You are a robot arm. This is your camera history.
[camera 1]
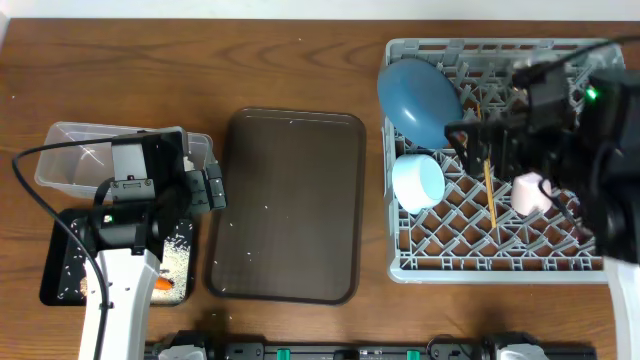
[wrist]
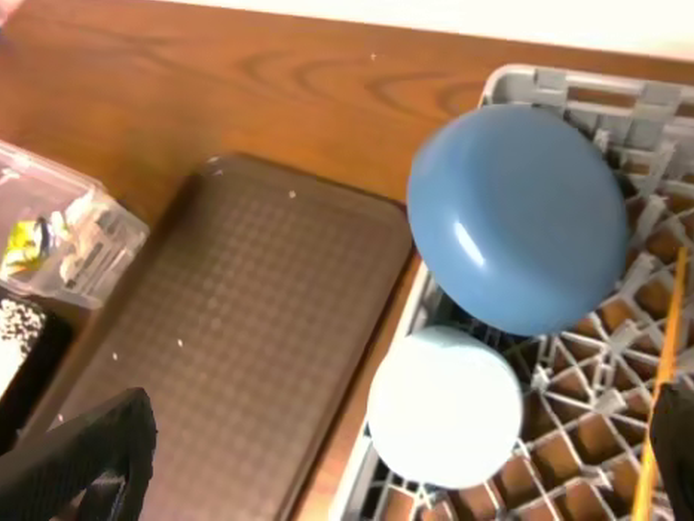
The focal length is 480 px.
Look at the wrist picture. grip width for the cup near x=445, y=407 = 11 cm
